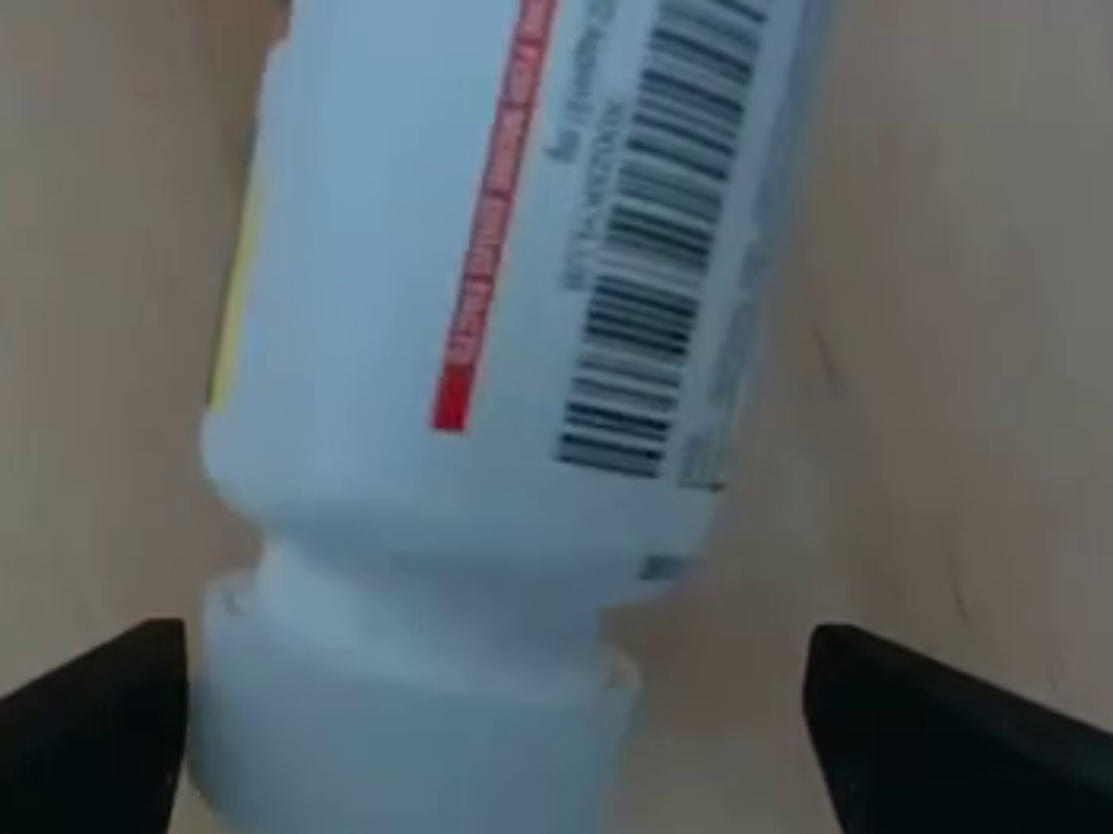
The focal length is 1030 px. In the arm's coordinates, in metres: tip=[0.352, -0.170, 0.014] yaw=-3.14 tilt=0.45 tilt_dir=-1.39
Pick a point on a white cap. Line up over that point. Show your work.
White cap: at (423, 781)
Going straight down, the gripper lands at: (520, 678)
Error right in the picture ≈ -0.009 m
Error up in the picture ≈ -0.007 m
Picture right, in the arm's axes = (cos(yaw), sin(yaw)) = (cos(-3.14), sin(-3.14)) = (-1.000, -0.002)
Picture up, in the arm's axes = (-sin(yaw), cos(yaw)) = (0.002, -1.000)
Move = error right · picture right + error up · picture up = -0.009 · (-1.000, -0.002) + (-0.007) · (0.002, -1.000) = (0.009, 0.007) m
Target = tip + move = (0.352, -0.170) + (0.009, 0.007) = (0.361, -0.163) m
Length of the move = √(0.009² + 0.007²) = 0.011 m
Lined up before the move (within 0.02 m)? 0.011 < 0.02, so yes
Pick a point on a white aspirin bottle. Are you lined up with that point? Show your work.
White aspirin bottle: at (540, 74)
Going straight down, the gripper lands at: (520, 678)
Error right in the picture ≈ 0.002 m
Error up in the picture ≈ 0.047 m
Picture right, in the arm's axes = (cos(yaw), sin(yaw)) = (cos(-3.14), sin(-3.14)) = (-1.000, -0.002)
Picture up, in the arm's axes = (-sin(yaw), cos(yaw)) = (0.002, -1.000)
Move = error right · picture right + error up · picture up = 0.002 · (-1.000, -0.002) + 0.047 · (0.002, -1.000) = (-0.002, -0.047) m
Target = tip + move = (0.352, -0.170) + (-0.002, -0.047) = (0.350, -0.217) m
Length of the move = √((-0.002)² + (-0.047)²) = 0.047 m
Lined up (within 0.02 m)? 0.047 ≥ 0.02, so no
